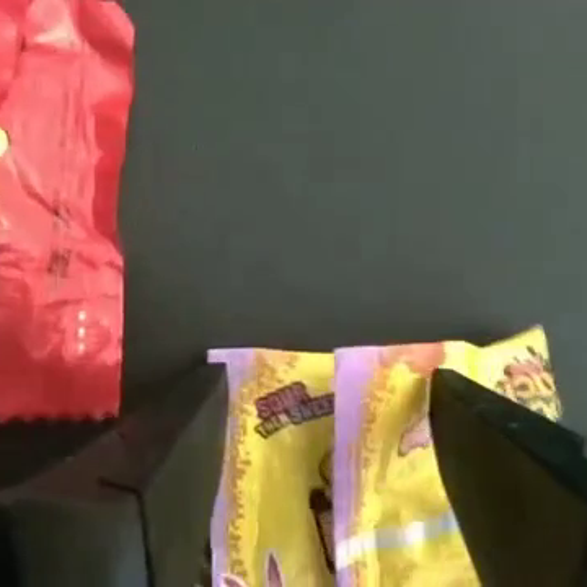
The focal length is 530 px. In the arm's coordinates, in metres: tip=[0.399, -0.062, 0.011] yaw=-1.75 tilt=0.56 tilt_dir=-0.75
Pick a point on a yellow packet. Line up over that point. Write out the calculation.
Yellow packet: pixel (388, 465)
Spot straight below the gripper: (335, 383)
Gap right in the picture ~ 0.011 m
Gap up in the picture ~ -0.017 m
Picture right, in the arm's axes = (cos(yaw), sin(yaw)) = (cos(-1.75), sin(-1.75)) = (-0.178, -0.984)
Picture up, in the arm's axes = (-sin(yaw), cos(yaw)) = (0.984, -0.178)
Move = gap right * picture right + gap up * picture up = 0.011 * (-0.178, -0.984) + (-0.017) * (0.984, -0.178) = (-0.019, -0.008) m
New position = tip + move = (0.399, -0.062) + (-0.019, -0.008) = (0.380, -0.070) m
Distance to move = sqrt((-0.019)**2 + (-0.008)**2) = 0.021 m
Lined up already (within 0.02 m)? 0.021 >= 0.02, so no
